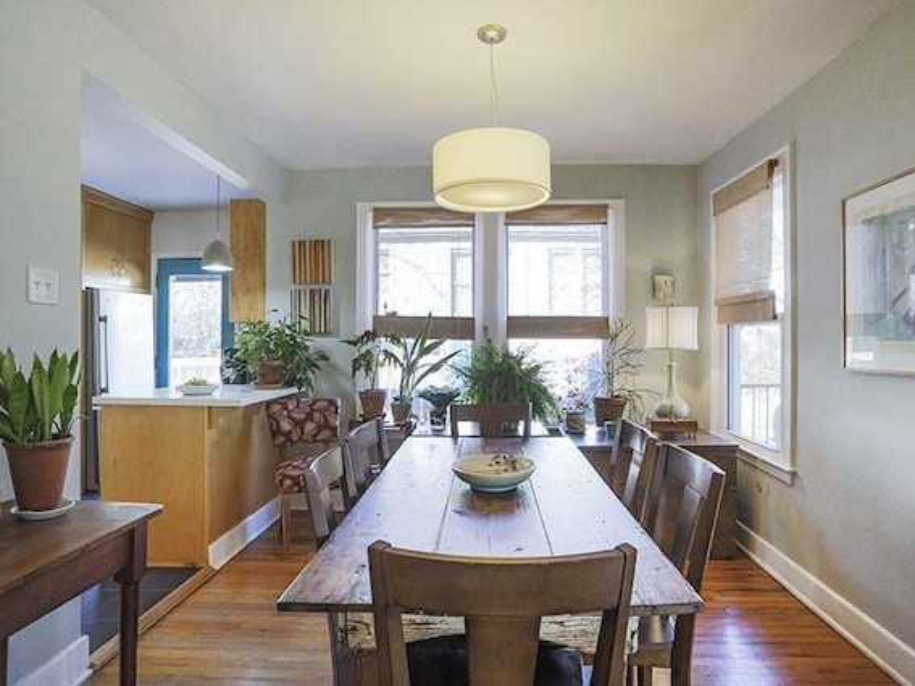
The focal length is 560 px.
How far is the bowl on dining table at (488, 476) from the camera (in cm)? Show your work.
Endpoints: (452, 469), (535, 469)
Real size ~ 26.2 cm
Apparent size = 535 - 452 = 83 px
Depth = focal length * real size / apparent size = 560 * 26.2 / 83 = 176.8 cm
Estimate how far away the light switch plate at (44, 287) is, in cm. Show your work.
Endpoints: (42, 267), (42, 305)
Real size ~ 13.1 cm
Apparent size = 305 - 267 = 38 px
Depth = focal length * real size / apparent size = 560 * 13.1 / 38 = 193.1 cm
